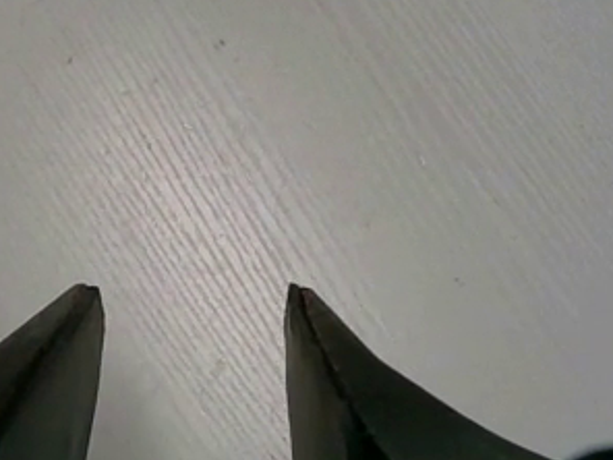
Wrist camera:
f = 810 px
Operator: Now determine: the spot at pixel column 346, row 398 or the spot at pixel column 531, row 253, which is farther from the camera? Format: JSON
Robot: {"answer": "spot at pixel column 531, row 253"}
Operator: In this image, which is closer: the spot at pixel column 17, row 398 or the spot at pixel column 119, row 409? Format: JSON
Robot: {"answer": "spot at pixel column 17, row 398"}
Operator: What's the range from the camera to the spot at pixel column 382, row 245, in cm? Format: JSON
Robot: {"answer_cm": 28.7}
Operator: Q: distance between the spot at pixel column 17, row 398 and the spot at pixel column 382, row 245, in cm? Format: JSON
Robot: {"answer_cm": 20.6}
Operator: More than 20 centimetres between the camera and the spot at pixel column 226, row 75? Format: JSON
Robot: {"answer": true}
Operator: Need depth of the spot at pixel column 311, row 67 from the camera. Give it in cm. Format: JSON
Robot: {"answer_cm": 29.3}
